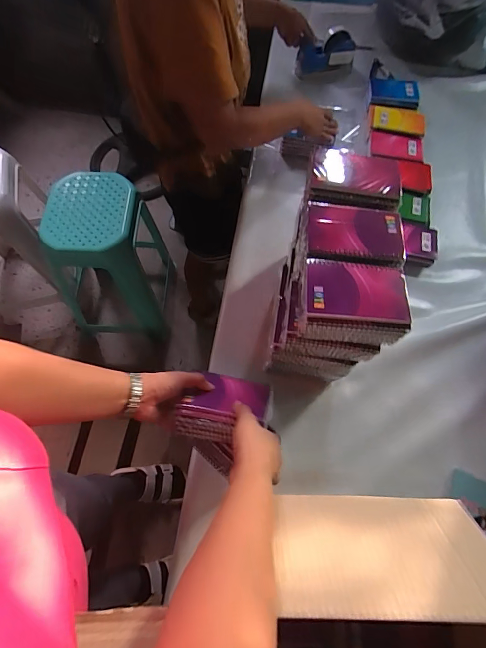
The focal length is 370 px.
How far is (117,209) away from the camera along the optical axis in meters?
1.134

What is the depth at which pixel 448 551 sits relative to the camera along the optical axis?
383 mm

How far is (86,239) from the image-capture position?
1.084 m

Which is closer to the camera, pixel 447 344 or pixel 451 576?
pixel 451 576

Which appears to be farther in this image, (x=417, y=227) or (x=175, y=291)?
(x=175, y=291)

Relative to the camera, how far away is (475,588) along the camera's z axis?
1.142 feet

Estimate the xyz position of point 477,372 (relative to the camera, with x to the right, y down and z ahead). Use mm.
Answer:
(461, 96, 724)

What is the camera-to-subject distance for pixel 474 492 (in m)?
0.624

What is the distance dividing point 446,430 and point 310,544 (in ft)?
1.385

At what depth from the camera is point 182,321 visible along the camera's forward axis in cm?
158.8

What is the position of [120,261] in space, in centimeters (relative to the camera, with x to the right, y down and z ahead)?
(-36.6, -18.6, 109.4)

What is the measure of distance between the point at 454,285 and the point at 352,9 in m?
1.070

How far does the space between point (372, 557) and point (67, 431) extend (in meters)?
1.050

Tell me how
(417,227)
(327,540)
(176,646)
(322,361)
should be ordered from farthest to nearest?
(417,227) → (322,361) → (327,540) → (176,646)

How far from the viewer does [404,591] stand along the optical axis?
0.341 metres

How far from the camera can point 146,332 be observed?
5.032ft

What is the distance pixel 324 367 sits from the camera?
1.939 ft

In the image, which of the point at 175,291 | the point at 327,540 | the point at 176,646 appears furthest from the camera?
the point at 175,291

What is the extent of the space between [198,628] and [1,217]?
1.238m

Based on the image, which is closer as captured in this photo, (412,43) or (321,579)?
(321,579)

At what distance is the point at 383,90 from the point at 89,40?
1040 millimetres

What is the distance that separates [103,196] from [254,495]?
1.066m

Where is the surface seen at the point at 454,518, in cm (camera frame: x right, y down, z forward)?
(24.5, 22.5, 42.5)
